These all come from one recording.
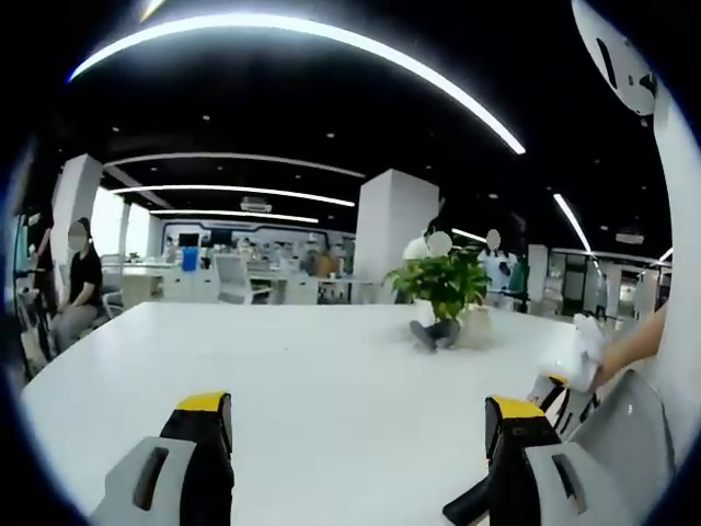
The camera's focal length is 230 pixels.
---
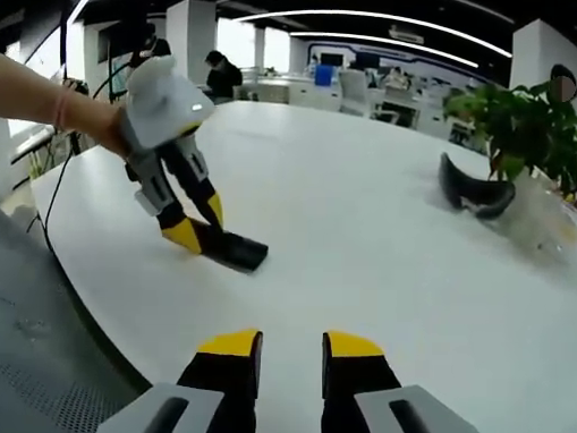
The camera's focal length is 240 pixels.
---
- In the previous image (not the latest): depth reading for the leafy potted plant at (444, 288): 0.7 m
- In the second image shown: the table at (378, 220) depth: 0.3 m
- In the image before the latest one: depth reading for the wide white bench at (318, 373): 0.5 m
